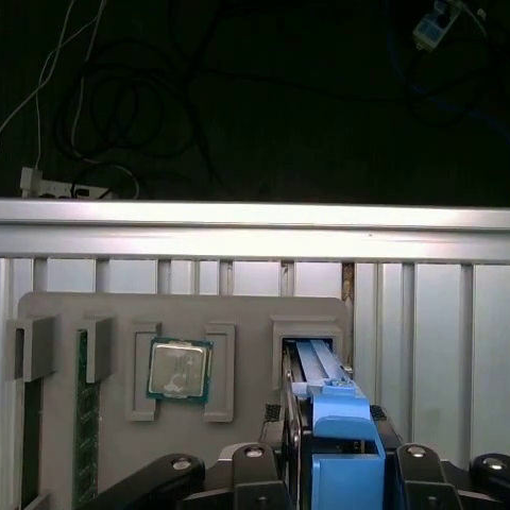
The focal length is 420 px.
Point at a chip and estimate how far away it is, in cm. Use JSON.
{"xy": [180, 370], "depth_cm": 24.9}
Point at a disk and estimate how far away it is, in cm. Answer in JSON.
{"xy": [318, 367], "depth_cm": 18.0}
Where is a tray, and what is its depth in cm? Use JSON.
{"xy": [112, 308], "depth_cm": 25.8}
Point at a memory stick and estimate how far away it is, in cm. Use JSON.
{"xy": [87, 415], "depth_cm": 24.3}
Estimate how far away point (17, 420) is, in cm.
25.1
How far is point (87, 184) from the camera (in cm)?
106.8
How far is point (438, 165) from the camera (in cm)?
112.4
